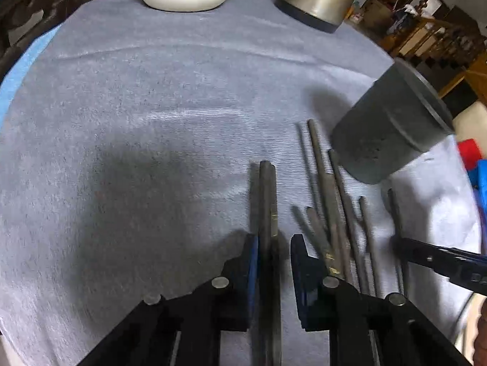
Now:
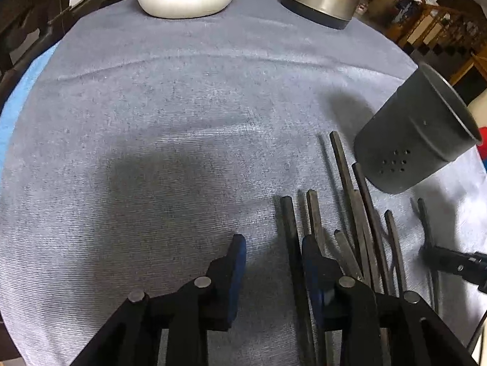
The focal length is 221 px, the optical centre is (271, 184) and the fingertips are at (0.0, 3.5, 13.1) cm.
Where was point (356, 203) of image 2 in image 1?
[329, 186]
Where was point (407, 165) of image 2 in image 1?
[381, 153]
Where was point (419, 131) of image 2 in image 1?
[392, 119]
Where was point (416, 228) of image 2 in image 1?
[388, 217]
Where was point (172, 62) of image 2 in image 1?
[166, 49]
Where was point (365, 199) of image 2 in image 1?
[338, 185]
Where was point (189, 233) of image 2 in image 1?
[168, 201]
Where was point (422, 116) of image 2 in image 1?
[395, 105]
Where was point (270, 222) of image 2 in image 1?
[245, 197]
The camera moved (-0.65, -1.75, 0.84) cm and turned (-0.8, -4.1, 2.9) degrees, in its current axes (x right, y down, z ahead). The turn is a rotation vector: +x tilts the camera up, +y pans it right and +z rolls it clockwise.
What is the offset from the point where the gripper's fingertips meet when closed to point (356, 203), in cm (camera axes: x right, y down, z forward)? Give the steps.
Match in image 1: (329, 186)
Lens distortion: small
With the camera's turn undone = (329, 186) rotated by (0.8, 4.1, -2.9) degrees = (346, 180)
Disparity in y = 180 - 203 = -23 px
Pixels from centre = 180 - 184 = -4 px
Depth = (focal length * move down - pixels from centre * move ahead) / disparity = (221 * (-1.75) - (-4) * 0.84) / (-23) = (-386.75 - (-3.36)) / (-23) = -383.39 / (-23) = 16.7 cm
Right of the camera ≈ 6.8 cm
Down from the camera ≈ 1.5 cm
Offset = (right, down, depth) - fingertips = (6.8, 1.5, 16.7) - (0.0, 3.5, 13.1) = (6.8, -2.0, 3.6) cm
Between the fingers? no
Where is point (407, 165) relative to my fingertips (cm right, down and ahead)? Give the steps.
Match in image 1: (381, 153)
Lens distortion: significant, but it mostly cancels in the depth
With the camera's turn undone = (381, 153) rotated by (0.8, 4.1, -2.9) degrees = (400, 142)
Disparity in y = 142 - 165 = -23 px
Pixels from centre = 142 - 184 = -42 px
Depth = (focal length * move down - pixels from centre * move ahead) / disparity = (221 * (-1.75) - (-42) * 0.84) / (-23) = (-386.75 - (-35.28)) / (-23) = -351.47 / (-23) = 15.3 cm
Right of the camera ≈ 11.0 cm
Down from the camera ≈ -1.6 cm
Offset = (right, down, depth) - fingertips = (11.0, -1.6, 15.3) - (0.0, 3.5, 13.1) = (11.0, -5.1, 2.2) cm
Between the fingers? no
